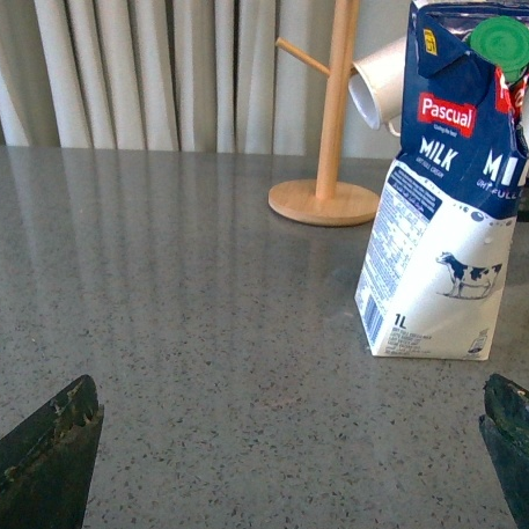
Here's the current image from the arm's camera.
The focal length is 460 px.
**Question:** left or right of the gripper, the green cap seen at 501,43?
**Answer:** Should be right.

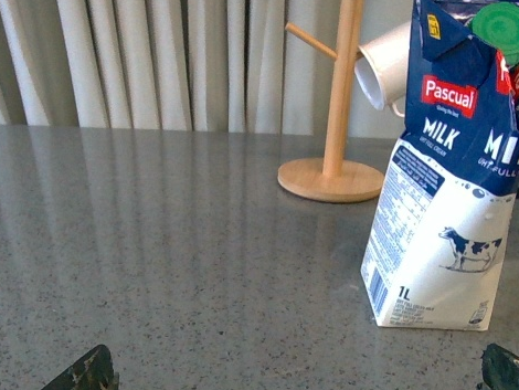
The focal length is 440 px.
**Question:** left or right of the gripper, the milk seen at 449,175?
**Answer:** Should be right.

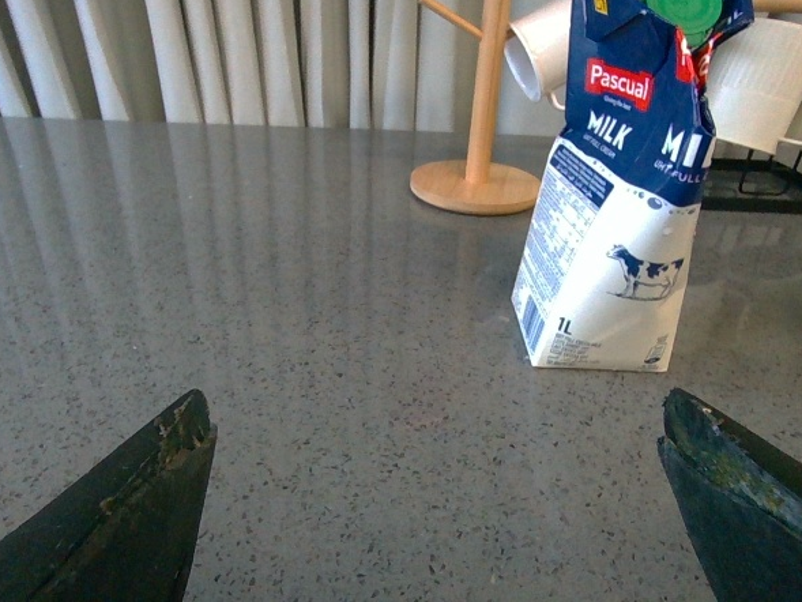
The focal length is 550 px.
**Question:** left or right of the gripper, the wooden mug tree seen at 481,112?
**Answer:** Should be right.

